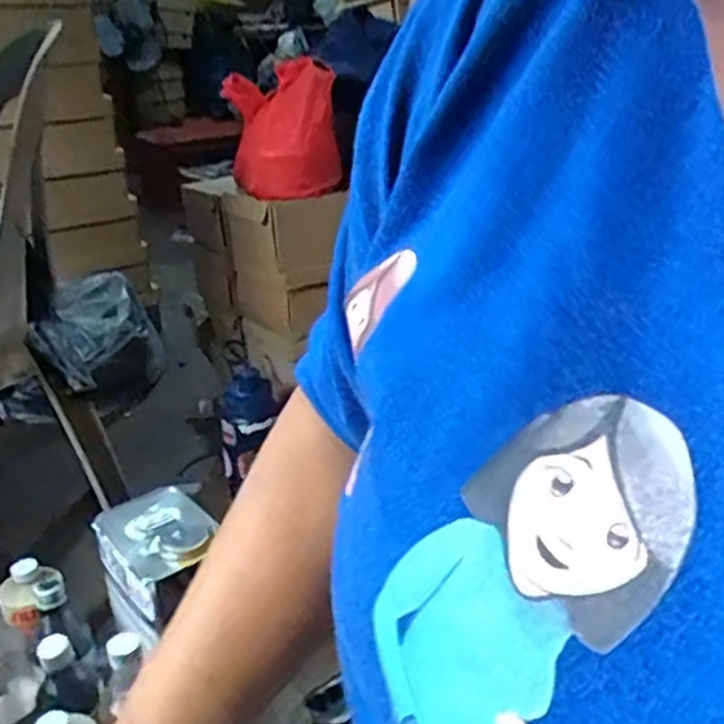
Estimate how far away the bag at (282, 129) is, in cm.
110.9
